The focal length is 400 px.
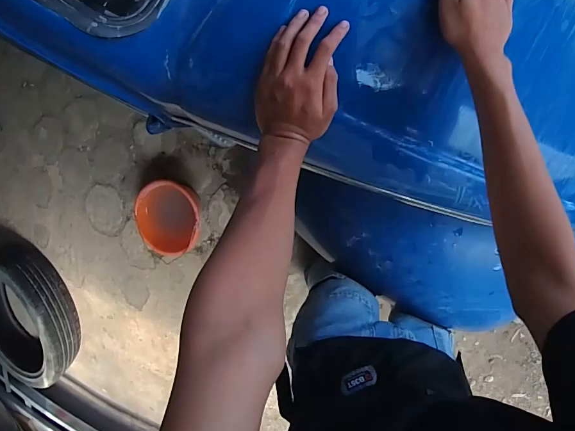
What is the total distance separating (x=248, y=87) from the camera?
1.459 ft

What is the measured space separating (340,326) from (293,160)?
0.29 metres

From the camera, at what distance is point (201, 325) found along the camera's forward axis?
259 mm

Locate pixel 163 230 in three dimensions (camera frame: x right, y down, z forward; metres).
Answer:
(-0.418, 0.055, 1.272)

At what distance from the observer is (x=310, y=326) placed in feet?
1.95

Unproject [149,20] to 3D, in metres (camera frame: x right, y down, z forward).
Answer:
(-0.168, -0.203, 0.381)

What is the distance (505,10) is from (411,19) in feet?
0.36

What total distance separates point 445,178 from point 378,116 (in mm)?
127

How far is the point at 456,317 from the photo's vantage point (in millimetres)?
742

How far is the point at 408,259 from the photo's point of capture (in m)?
0.69

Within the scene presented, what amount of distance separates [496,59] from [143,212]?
1154 mm

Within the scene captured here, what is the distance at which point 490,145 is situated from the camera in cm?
33.7

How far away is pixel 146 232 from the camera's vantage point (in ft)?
4.19

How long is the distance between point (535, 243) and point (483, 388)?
1.60 meters

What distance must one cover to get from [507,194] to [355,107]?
20.6cm

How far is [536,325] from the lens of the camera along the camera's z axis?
0.29 meters

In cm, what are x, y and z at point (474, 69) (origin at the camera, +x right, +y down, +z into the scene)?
(17.5, -14.3, 33.2)

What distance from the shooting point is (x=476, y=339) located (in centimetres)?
145.5
